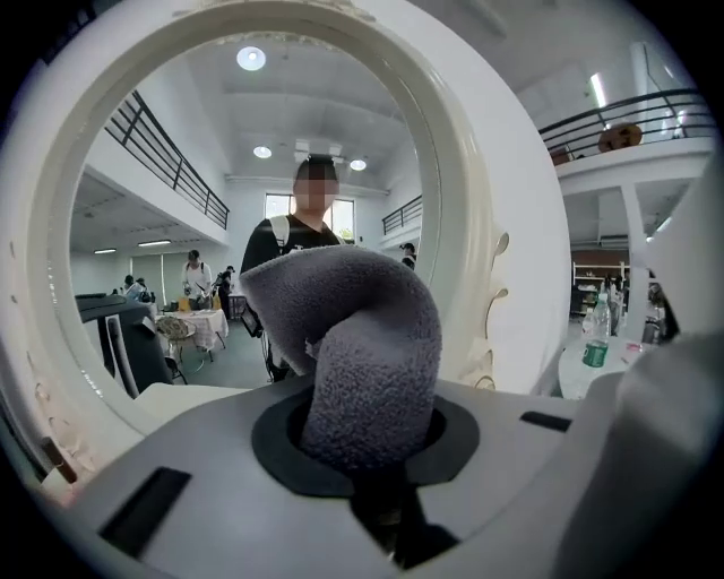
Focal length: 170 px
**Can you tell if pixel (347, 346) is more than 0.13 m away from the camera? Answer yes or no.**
No.

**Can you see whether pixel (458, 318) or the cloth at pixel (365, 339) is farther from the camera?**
Pixel (458, 318).

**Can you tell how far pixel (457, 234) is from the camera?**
About 13.3 cm.

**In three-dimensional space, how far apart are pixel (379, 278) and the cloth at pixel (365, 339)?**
About 3.2 cm.

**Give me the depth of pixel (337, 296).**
About 9.2 cm.

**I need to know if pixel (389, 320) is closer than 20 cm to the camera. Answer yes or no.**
Yes.

